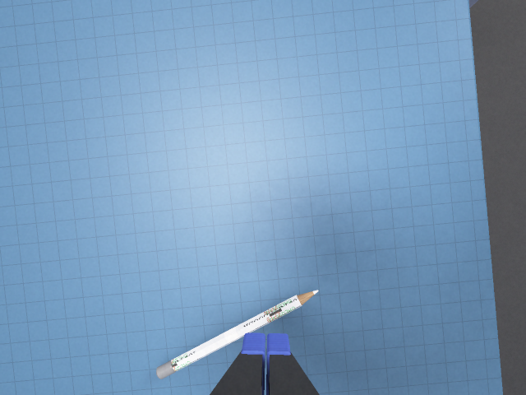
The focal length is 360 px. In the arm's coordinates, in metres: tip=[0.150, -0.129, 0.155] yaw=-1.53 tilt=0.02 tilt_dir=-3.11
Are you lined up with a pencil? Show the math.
Pencil: at (233, 335)
Spot straight below the gripper: (266, 298)
Error right in the image ≈ -0.020 m
Error up in the image ≈ -0.019 m
Image right, in the arm's axes = (cos(yaw), sin(yaw)) = (cos(-1.53), sin(-1.53)) = (0.041, -0.999)
Image up, in the arm's axes = (-sin(yaw), cos(yaw)) = (0.999, 0.041)
Move = error right × image right + error up × image up = -0.020 × (0.041, -0.999) + (-0.019) × (0.999, 0.041) = (-0.020, 0.019) m
Target = tip + move = (0.150, -0.129) + (-0.020, 0.019) = (0.130, -0.110) m
Length of the move = √((-0.020)² + 0.019²) = 0.028 m
Lined up (within 0.02 m)? 0.028 ≥ 0.02, so no
